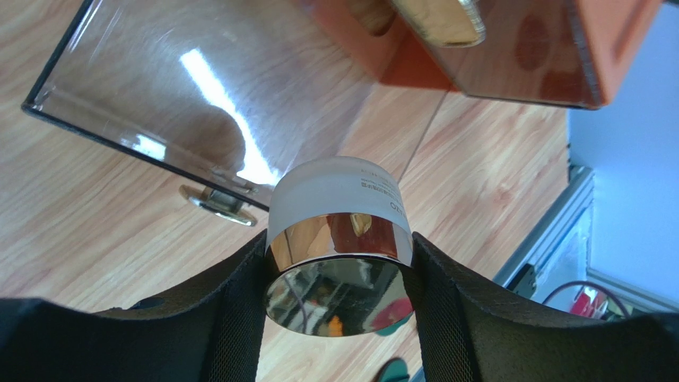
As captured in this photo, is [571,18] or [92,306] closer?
[571,18]

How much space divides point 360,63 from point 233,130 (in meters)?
0.102

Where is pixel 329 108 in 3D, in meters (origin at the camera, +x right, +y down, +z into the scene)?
(-0.010, -0.059, 0.237)

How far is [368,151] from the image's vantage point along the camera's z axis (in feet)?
0.885

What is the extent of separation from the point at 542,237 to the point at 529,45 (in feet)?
1.582

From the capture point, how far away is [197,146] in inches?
7.57

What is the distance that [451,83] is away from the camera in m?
0.194

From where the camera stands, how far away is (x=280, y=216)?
0.123 metres

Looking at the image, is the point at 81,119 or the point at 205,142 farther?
the point at 205,142

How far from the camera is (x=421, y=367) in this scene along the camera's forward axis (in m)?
0.423

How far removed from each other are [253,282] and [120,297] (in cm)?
13.3

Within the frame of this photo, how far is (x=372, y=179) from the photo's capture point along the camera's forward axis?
0.131 metres

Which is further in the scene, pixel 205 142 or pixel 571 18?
pixel 205 142

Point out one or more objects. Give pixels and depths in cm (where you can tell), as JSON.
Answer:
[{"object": "gold-rimmed compact", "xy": [342, 191], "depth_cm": 12.0}, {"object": "clear drawer", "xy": [199, 87]}]

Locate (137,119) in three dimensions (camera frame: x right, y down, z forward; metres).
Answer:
(-0.104, -0.037, 0.171)

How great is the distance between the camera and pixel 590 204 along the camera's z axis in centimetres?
61.2

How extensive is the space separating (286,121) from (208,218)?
7.7 centimetres

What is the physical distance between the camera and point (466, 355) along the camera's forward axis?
7.5 centimetres
